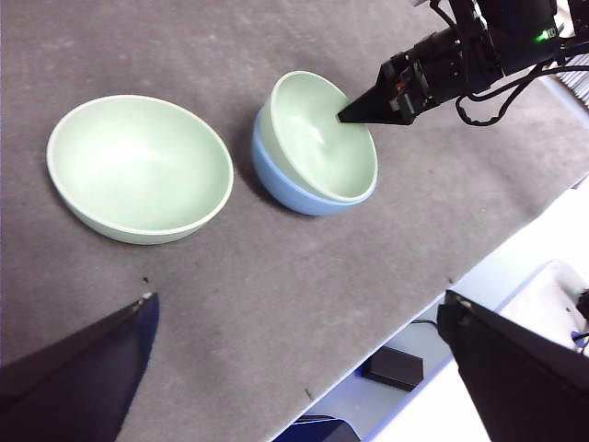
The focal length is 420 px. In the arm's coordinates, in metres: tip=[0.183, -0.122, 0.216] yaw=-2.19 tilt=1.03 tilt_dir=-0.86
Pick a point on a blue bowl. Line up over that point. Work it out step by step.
Blue bowl: at (286, 180)
Spot straight below the gripper: (191, 426)
Gap right in the picture: about 0.045 m
Gap up in the picture: about 0.189 m
Picture right, in the arm's axes = (cos(yaw), sin(yaw)) = (cos(-2.19), sin(-2.19)) = (-0.580, -0.814)
Picture up, in the arm's axes = (-sin(yaw), cos(yaw)) = (0.814, -0.580)
Move = gap right * picture right + gap up * picture up = 0.045 * (-0.580, -0.814) + 0.189 * (0.814, -0.580) = (0.128, -0.146) m
Target = tip + move = (0.183, -0.122) + (0.128, -0.146) = (0.311, -0.268) m
Distance to move = sqrt(0.128^2 + (-0.146)^2) = 0.194 m
Lined up before moving (within 0.02 m)? 0.194 >= 0.02, so no
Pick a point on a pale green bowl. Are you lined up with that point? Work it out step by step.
Pale green bowl: at (317, 133)
Spot straight below the gripper: (191, 426)
Gap right in the picture: about 0.091 m
Gap up in the picture: about 0.297 m
Picture right, in the arm's axes = (cos(yaw), sin(yaw)) = (cos(-2.19), sin(-2.19)) = (-0.580, -0.814)
Picture up, in the arm's axes = (-sin(yaw), cos(yaw)) = (0.814, -0.580)
Move = gap right * picture right + gap up * picture up = 0.091 * (-0.580, -0.814) + 0.297 * (0.814, -0.580) = (0.189, -0.246) m
Target = tip + move = (0.183, -0.122) + (0.189, -0.246) = (0.372, -0.368) m
Distance to move = sqrt(0.189^2 + (-0.246)^2) = 0.310 m
Lined up (within 0.02 m)? 0.310 >= 0.02, so no
